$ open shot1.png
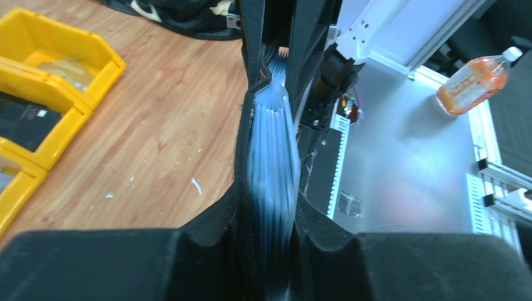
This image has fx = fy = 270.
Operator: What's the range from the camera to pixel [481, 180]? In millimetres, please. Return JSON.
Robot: {"estimate_mm": 694}
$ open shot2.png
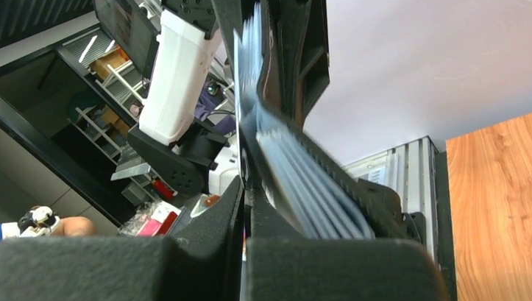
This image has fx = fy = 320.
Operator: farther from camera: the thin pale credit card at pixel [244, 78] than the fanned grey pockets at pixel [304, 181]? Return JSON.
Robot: {"estimate": true}
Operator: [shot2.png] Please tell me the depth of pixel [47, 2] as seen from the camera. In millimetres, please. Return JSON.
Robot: {"estimate_mm": 3508}
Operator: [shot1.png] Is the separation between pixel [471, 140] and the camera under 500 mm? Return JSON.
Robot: {"estimate": false}
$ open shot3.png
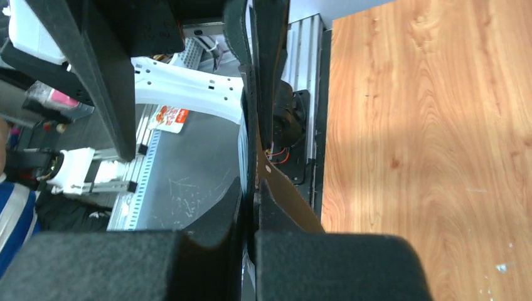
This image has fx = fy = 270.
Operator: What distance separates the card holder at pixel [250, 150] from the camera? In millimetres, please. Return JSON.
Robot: {"estimate_mm": 115}
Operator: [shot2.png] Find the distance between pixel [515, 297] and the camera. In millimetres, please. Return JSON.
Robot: {"estimate_mm": 357}
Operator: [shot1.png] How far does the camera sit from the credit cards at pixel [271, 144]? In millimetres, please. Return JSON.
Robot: {"estimate_mm": 81}
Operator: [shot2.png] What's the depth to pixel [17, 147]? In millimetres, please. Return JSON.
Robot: {"estimate_mm": 3548}
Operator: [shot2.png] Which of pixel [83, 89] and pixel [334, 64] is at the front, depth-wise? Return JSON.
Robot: {"estimate": "pixel [334, 64]"}
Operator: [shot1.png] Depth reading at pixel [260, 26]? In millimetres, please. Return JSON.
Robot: {"estimate_mm": 144}
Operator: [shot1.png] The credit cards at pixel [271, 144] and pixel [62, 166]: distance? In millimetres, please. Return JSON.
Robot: {"estimate_mm": 483}
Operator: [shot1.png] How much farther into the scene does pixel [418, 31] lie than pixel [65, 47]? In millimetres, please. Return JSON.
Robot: {"estimate_mm": 265}
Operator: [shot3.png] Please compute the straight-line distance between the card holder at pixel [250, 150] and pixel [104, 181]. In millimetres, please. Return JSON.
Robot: {"estimate_mm": 883}
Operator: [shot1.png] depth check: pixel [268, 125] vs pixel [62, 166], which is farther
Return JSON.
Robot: {"estimate": "pixel [62, 166]"}
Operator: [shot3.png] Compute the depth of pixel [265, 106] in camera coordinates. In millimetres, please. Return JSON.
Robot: {"estimate_mm": 149}
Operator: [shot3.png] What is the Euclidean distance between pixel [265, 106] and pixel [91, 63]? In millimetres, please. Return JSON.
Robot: {"estimate_mm": 90}
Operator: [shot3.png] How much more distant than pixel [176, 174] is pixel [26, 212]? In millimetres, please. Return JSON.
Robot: {"estimate_mm": 189}
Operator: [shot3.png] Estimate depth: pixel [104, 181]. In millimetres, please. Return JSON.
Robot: {"estimate_mm": 840}
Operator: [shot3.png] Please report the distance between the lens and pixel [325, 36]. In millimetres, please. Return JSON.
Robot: {"estimate_mm": 615}
